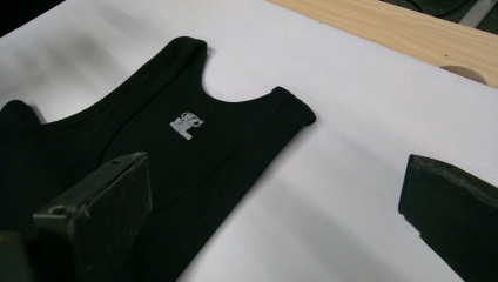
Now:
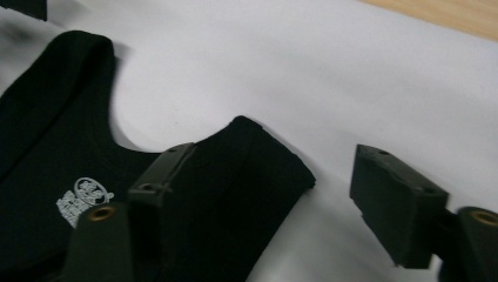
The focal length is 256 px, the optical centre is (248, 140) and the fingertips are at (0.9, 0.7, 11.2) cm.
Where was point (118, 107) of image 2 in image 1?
[207, 79]
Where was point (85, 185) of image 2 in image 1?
[187, 115]
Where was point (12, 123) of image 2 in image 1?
[144, 83]
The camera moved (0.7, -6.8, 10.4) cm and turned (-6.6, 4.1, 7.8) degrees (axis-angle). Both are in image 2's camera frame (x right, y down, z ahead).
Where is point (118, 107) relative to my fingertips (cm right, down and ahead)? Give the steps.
Match in image 1: (207, 79)
Lens distortion: small
With the camera's turn undone = (207, 79) rotated by (6.6, -4.1, -7.8) degrees = (176, 53)
Disparity in x = 176 - 118 = 58 px
Pixels from centre = 176 - 248 = -72 px
Depth = (focal length * move right - pixels from centre * move ahead) / disparity = (256 * 0.7 - (-72) * 10.4) / 58 = (179.2 - (-748.8)) / 58 = 928 / 58 = 16.0 cm
Right of the camera = (x - centre x) * depth / focal length = (118 - 248) * 16.0 / 256 = -8.1 cm
Down from the camera = (y - centre y) * depth / focal length = (107 - 140) * 16.0 / 256 = -2.1 cm
Offset = (right, down, depth) - fingertips = (-8.1, -2.1, 16.0) - (0.9, 0.7, 11.2) = (-9.0, -2.8, 4.8) cm
Between the fingers? no
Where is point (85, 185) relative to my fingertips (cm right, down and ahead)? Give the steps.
Match in image 1: (187, 115)
Lens distortion: small
With the camera's turn undone = (187, 115) rotated by (6.6, -4.1, -7.8) degrees = (161, 94)
Disparity in y = 94 - 185 = -91 px
Pixels from centre = 94 - 140 = -46 px
Depth = (focal length * move down - pixels from centre * move ahead) / disparity = (256 * (-6.8) - (-46) * 10.4) / (-91) = (-1740.8 - (-478.4)) / (-91) = -1262.4 / (-91) = 13.9 cm
Right of the camera = (x - centre x) * depth / focal length = (85 - 248) * 13.9 / 256 = -8.9 cm
Down from the camera = (y - centre y) * depth / focal length = (185 - 140) * 13.9 / 256 = 2.4 cm
Offset = (right, down, depth) - fingertips = (-8.9, 2.4, 13.9) - (0.9, 0.7, 11.2) = (-9.8, 1.7, 2.7) cm
Between the fingers? no
